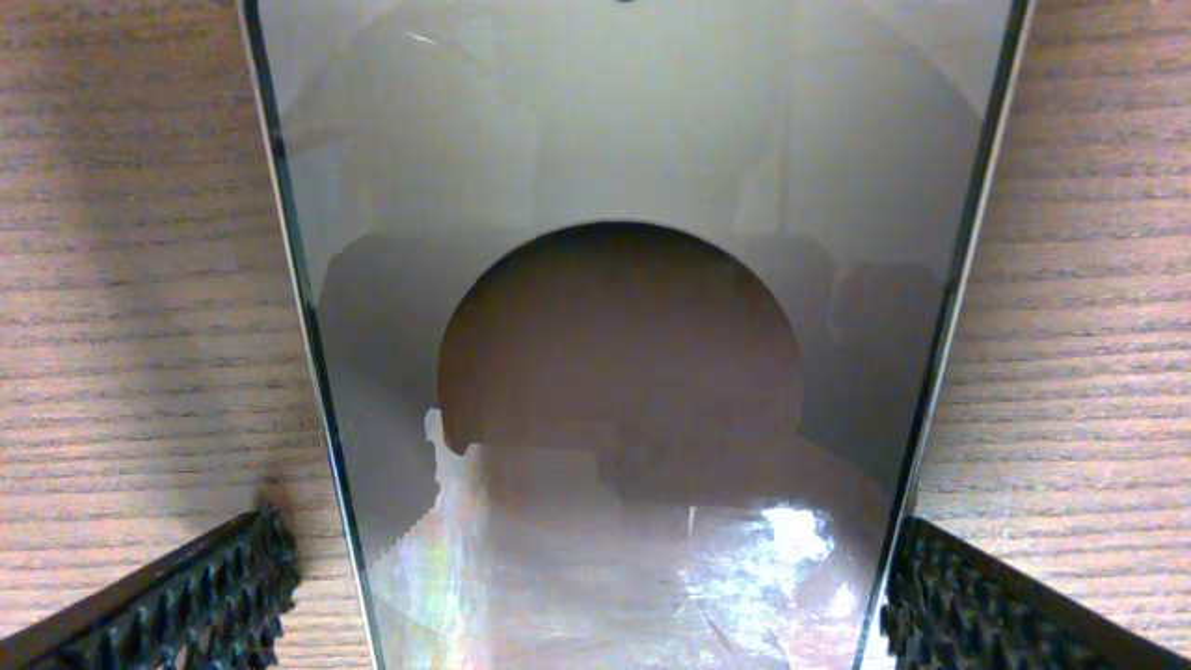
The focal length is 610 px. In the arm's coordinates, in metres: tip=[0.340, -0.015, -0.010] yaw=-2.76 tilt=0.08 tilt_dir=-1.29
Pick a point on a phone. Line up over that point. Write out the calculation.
Phone: at (629, 201)
Where the gripper would land: (594, 550)
Offset right in the picture ≈ 0.004 m
Offset up in the picture ≈ 0.056 m
Picture right, in the arm's axes = (cos(yaw), sin(yaw)) = (cos(-2.76), sin(-2.76)) = (-0.928, -0.372)
Picture up, in the arm's axes = (-sin(yaw), cos(yaw)) = (0.372, -0.928)
Move = offset right · picture right + offset up · picture up = 0.004 · (-0.928, -0.372) + 0.056 · (0.372, -0.928) = (0.017, -0.053) m
Target = tip + move = (0.340, -0.015) + (0.017, -0.053) = (0.357, -0.068) m
Length of the move = √(0.017² + (-0.053)²) = 0.056 m
Lined up already (within 0.02 m)? 0.056 ≥ 0.02, so no
